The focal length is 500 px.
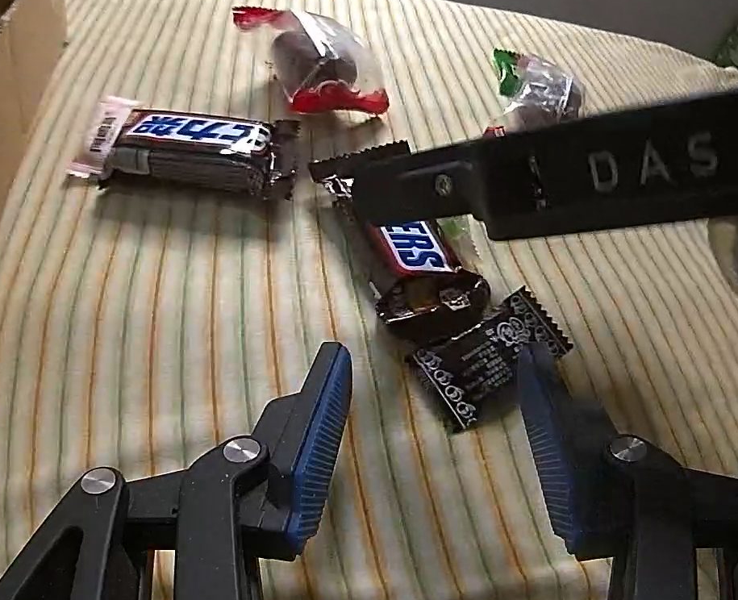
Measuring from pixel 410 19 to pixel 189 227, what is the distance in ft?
0.700

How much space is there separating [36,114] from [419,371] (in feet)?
0.655

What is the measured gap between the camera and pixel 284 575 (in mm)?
112

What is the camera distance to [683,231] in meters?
0.220

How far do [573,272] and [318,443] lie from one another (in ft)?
0.448

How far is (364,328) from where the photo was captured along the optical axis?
15.8 cm

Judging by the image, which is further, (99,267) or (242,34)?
(242,34)

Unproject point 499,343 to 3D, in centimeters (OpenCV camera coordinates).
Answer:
(4.1, 1.4, 15.3)

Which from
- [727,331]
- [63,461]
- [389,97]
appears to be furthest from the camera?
[389,97]

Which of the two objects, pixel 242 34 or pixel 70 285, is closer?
pixel 70 285

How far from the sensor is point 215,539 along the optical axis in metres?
0.066

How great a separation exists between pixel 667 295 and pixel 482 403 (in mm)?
111

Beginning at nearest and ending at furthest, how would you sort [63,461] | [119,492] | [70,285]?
1. [119,492]
2. [63,461]
3. [70,285]

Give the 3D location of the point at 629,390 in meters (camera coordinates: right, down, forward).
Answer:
(0.093, 0.036, 0.162)

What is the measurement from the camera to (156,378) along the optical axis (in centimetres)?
13.5

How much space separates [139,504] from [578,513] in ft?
0.237

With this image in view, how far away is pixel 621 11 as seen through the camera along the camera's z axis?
0.641 m

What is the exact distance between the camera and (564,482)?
0.075 meters

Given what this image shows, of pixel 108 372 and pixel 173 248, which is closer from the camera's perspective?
pixel 108 372

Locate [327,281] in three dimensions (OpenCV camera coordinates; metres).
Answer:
(-0.014, -0.006, 0.166)

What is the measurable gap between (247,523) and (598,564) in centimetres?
10.9

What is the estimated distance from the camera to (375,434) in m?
0.139

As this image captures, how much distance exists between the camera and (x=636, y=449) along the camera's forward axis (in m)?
0.074
